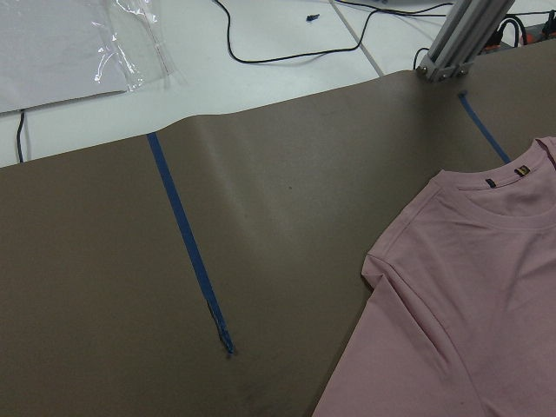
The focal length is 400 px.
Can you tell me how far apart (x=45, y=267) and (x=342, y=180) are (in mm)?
310

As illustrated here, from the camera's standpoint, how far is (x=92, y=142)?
560 millimetres

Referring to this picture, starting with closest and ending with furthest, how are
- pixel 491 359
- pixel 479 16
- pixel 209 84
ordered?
pixel 491 359, pixel 479 16, pixel 209 84

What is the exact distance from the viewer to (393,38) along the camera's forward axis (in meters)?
0.75

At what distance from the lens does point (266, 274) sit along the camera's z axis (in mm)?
392

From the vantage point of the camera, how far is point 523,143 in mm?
521

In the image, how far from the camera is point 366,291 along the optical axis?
15.69 inches

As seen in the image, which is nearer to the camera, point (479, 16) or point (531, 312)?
point (531, 312)

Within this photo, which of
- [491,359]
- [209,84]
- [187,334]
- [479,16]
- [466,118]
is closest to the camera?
[187,334]

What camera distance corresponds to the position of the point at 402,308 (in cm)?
39.0

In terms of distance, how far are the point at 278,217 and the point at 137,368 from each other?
19.2 cm

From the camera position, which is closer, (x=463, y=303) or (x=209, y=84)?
(x=463, y=303)

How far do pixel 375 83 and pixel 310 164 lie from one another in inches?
6.53

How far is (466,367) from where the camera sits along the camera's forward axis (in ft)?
1.23

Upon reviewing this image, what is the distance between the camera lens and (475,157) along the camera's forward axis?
49.9 centimetres

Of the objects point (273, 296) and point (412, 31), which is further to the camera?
point (412, 31)

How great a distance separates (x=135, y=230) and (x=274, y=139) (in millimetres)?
186

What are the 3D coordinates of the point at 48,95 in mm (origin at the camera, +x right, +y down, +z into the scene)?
(-332, -167, 582)

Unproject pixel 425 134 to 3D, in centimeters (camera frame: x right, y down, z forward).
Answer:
(18.4, -9.6, 50.6)

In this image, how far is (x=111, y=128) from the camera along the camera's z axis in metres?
0.57

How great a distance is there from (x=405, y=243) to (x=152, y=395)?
282 millimetres

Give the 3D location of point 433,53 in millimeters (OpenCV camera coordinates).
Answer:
(202, -206, 528)

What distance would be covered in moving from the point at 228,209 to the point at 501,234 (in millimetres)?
304
